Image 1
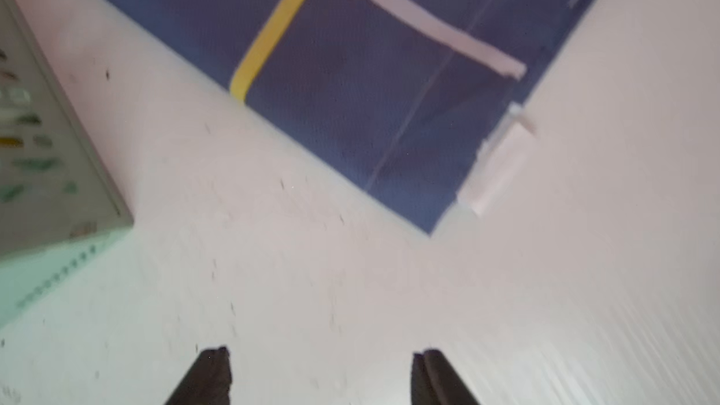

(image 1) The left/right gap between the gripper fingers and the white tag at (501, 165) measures 0.08 m right.
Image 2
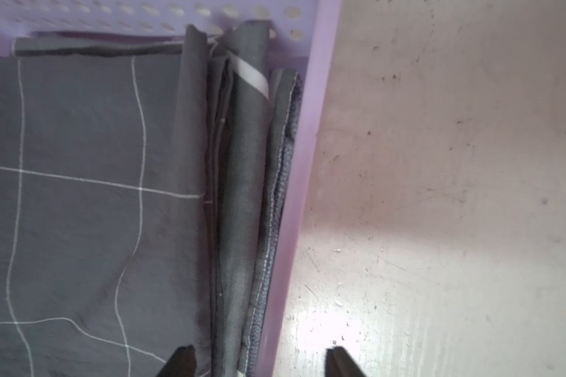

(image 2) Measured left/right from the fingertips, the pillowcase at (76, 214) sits 0.11 m left.
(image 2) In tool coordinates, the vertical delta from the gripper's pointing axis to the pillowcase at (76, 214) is 0.03 m up.
